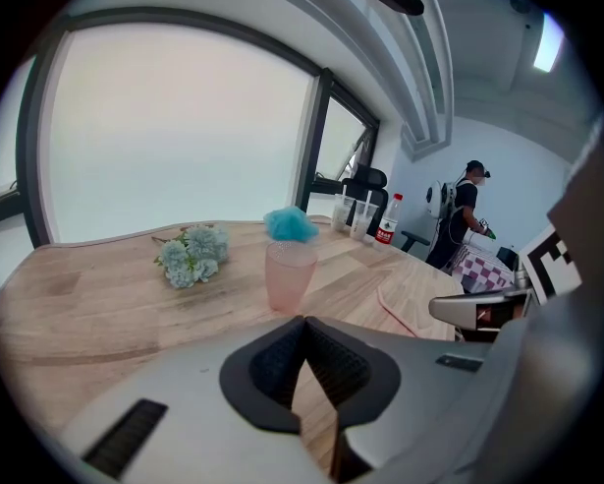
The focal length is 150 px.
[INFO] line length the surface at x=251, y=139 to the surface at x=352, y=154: 121 cm
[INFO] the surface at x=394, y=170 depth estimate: 137 cm
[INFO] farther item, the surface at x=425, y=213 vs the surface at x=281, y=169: the surface at x=425, y=213
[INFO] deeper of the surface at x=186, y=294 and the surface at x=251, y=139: the surface at x=251, y=139
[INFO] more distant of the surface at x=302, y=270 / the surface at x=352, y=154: the surface at x=352, y=154
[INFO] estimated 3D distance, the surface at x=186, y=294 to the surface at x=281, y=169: 93 cm
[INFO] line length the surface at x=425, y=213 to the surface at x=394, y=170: 102 cm
